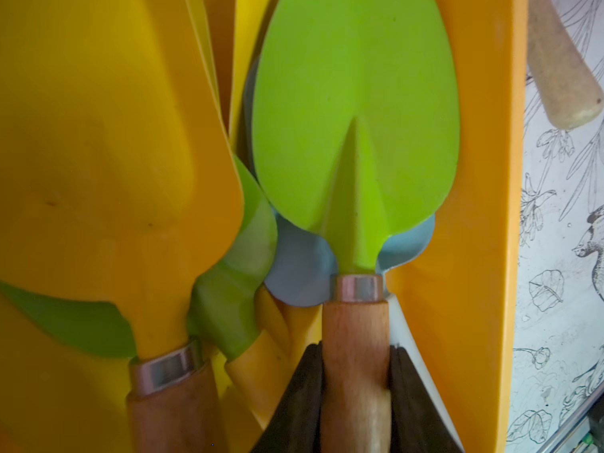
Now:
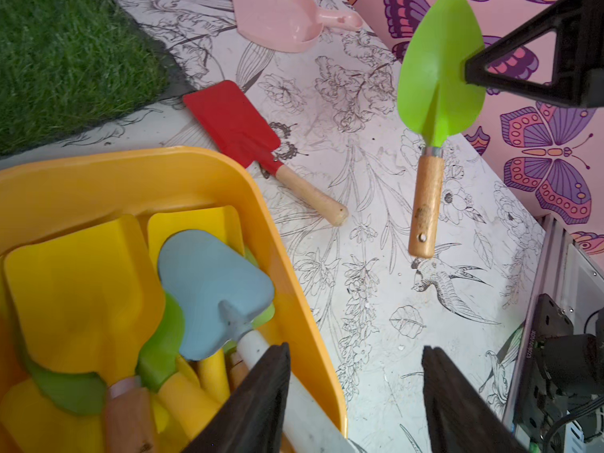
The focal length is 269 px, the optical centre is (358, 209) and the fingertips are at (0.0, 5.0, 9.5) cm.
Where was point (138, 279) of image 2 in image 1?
[184, 129]
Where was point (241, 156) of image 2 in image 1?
out of view
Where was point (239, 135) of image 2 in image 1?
out of view
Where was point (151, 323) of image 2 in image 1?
[218, 241]
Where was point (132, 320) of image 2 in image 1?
[176, 214]
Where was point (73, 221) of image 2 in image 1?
out of view
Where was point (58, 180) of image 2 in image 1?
out of view
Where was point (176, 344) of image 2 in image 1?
[259, 263]
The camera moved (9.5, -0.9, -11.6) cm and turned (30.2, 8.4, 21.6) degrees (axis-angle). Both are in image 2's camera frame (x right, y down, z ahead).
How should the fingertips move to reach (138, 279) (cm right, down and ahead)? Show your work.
Match in image 1: (184, 129)
Lens distortion: small, but non-square pixels can throw off triangulation
Estimated depth ≈ 18.8 cm
Right of the camera ≈ -15.3 cm
Down from the camera ≈ 4.6 cm
From the fingertips = (right, down, depth) - fingertips = (-15.3, 4.6, 18.8) - (0.0, 5.0, 9.5) = (-15.3, -0.4, 9.3) cm
Would closing now pinch that exact spot? no
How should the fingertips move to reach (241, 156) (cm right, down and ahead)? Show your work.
Match in image 1: out of view, so can't triangulate
Estimated depth ≈ 27.9 cm
Right of the camera ≈ -12.0 cm
Down from the camera ≈ -5.1 cm
From the fingertips = (right, down, depth) - fingertips = (-12.0, -5.1, 27.9) - (0.0, 5.0, 9.5) = (-12.0, -10.1, 18.4) cm
Would closing now pinch that exact spot? no
